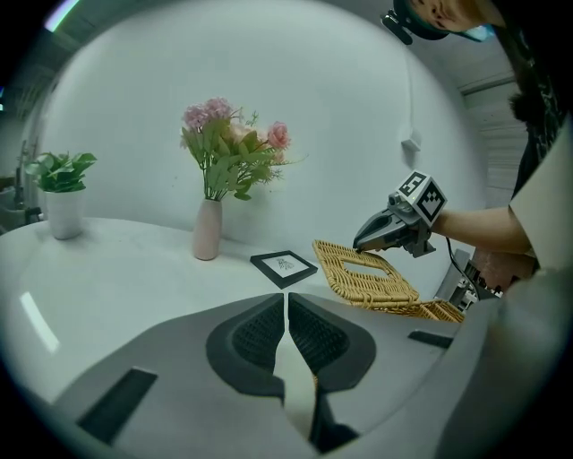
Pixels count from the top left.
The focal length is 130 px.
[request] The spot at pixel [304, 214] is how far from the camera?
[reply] 16.9 inches
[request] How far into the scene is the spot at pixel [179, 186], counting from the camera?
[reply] 13.7 inches
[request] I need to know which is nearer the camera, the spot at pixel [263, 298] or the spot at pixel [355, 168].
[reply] the spot at pixel [263, 298]
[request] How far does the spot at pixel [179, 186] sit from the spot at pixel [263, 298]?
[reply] 17.5 inches
